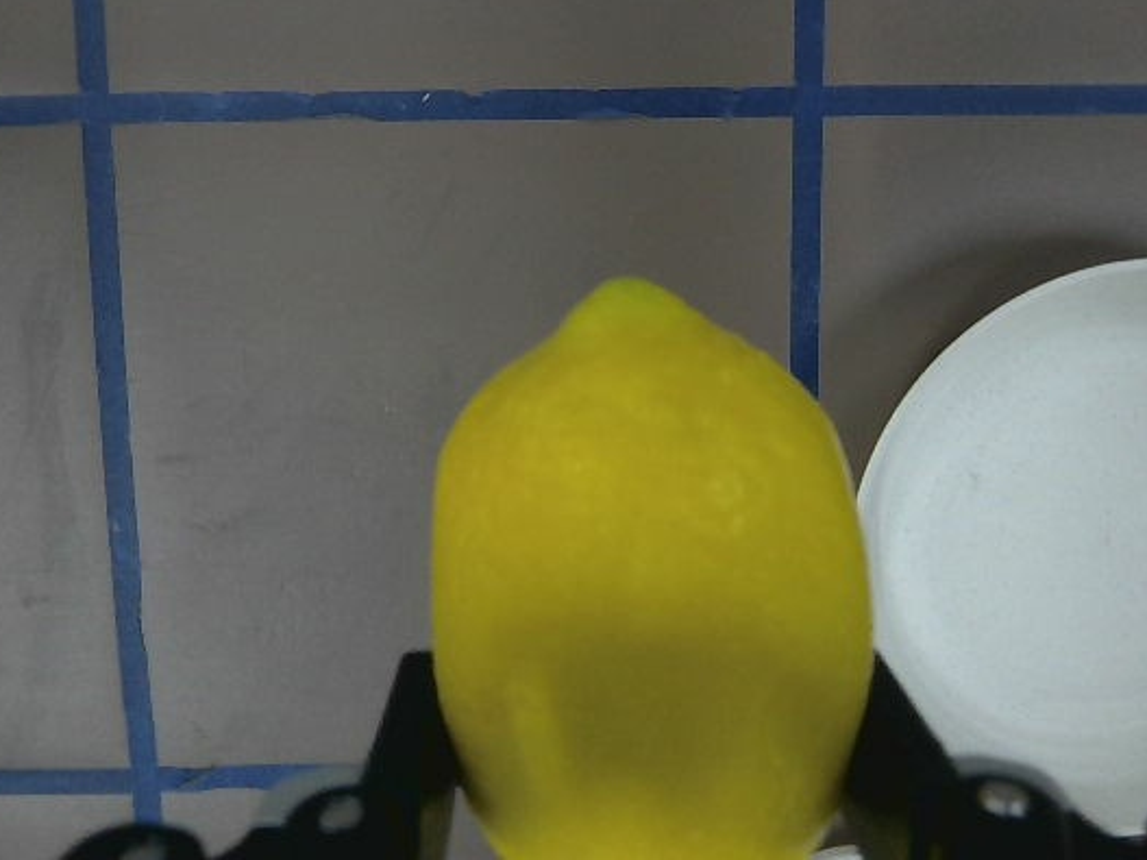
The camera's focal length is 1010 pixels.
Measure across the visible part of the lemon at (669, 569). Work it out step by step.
Actual size ≈ 5.9 cm
Edge pixels: (434, 569), (865, 569)
Size in the image = 865 - 434 = 431 px
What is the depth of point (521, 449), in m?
0.131
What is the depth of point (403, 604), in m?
0.358
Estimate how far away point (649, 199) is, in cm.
33.9
